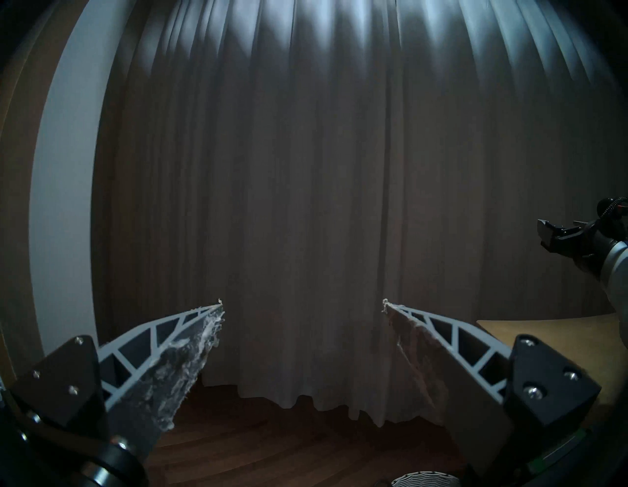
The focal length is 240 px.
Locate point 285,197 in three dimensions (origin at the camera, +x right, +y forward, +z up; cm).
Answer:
(-12.3, 119.6, 22.5)

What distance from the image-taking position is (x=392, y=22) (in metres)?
1.025

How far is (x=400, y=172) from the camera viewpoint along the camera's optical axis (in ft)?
3.504

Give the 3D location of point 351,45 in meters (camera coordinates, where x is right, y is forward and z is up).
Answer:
(0.214, 1.090, 1.000)

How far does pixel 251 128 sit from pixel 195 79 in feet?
1.710

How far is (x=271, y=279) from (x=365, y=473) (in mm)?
968

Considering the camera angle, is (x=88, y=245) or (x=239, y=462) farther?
(x=239, y=462)

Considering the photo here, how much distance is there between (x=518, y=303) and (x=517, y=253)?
0.834ft

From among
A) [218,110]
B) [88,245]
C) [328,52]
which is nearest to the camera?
[88,245]

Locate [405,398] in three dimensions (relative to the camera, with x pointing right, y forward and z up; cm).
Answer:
(48.8, 112.1, -79.9)

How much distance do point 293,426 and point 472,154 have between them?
5.168ft

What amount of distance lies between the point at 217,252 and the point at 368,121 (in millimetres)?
1033

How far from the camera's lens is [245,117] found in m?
1.231

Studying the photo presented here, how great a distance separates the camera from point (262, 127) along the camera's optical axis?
1204mm

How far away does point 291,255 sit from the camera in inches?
46.56

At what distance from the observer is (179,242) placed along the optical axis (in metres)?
1.333

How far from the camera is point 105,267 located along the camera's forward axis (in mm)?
1450

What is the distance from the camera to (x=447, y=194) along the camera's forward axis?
107.5 cm

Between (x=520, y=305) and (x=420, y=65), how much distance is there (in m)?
1.294

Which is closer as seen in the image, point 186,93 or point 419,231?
point 419,231

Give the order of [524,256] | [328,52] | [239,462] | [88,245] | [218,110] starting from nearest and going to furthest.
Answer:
[88,245]
[239,462]
[524,256]
[328,52]
[218,110]

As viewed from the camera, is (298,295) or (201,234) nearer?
(298,295)

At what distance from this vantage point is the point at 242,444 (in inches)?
37.23
